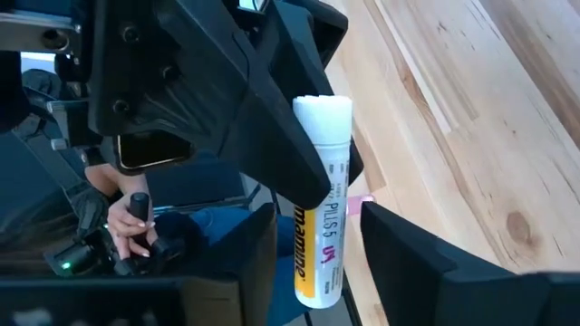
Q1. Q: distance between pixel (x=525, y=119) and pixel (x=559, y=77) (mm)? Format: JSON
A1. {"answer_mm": 38}

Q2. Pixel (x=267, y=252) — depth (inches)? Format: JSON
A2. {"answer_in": 3.2}

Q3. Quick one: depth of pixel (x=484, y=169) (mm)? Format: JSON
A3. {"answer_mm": 276}

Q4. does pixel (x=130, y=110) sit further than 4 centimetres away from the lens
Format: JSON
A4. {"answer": true}

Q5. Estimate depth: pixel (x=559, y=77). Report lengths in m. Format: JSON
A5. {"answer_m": 0.229}

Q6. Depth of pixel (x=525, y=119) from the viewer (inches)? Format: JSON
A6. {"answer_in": 9.8}

